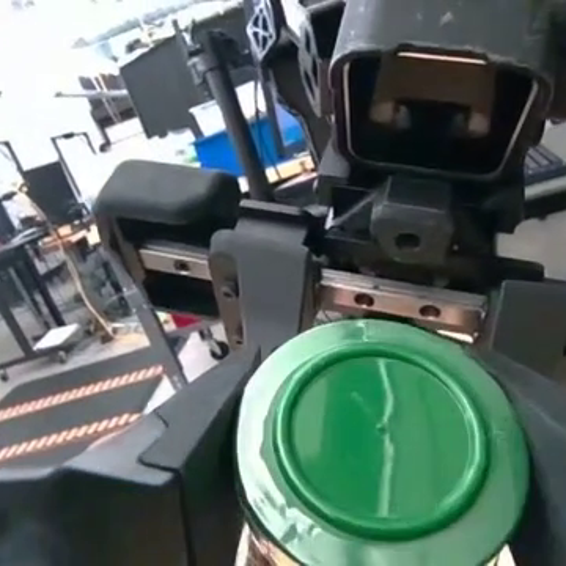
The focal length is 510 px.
Distance between end-effector fingertips and the green-lidded jar @ 382,450? -> 0.034 m
